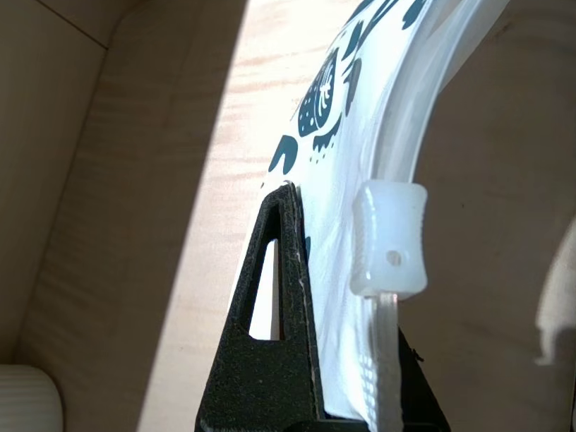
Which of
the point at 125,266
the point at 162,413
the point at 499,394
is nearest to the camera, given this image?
the point at 499,394

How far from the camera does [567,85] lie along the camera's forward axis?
218 millimetres

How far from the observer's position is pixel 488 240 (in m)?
0.21

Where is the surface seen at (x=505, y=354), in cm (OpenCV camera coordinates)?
(9.2, 5.9, 19.9)

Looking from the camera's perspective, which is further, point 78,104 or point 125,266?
point 78,104

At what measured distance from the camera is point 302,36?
0.29 m

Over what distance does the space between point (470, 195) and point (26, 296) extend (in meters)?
0.33

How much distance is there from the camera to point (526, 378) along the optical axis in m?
0.20

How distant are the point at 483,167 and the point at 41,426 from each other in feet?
0.99

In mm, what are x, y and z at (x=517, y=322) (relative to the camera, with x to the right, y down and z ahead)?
(97, 45, 200)

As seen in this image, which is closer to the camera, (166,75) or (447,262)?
(447,262)

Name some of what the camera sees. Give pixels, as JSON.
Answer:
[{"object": "pouch", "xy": [349, 190]}]

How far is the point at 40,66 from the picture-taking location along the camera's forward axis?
338 mm

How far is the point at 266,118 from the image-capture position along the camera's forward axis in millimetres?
284

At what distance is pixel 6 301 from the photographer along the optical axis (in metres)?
0.34

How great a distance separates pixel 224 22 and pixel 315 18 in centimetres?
7.4

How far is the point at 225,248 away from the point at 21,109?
7.82 inches

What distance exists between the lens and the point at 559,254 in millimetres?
205
